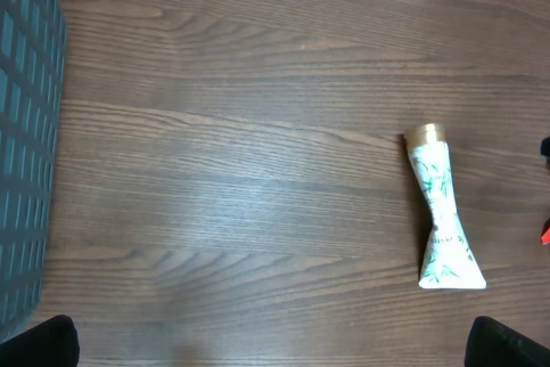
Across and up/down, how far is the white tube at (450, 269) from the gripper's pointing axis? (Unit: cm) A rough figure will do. 23 centimeters to the right, then 20 centimeters down
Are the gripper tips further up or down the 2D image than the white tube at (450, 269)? Down
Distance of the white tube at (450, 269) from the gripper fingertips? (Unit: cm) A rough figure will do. About 42 centimeters
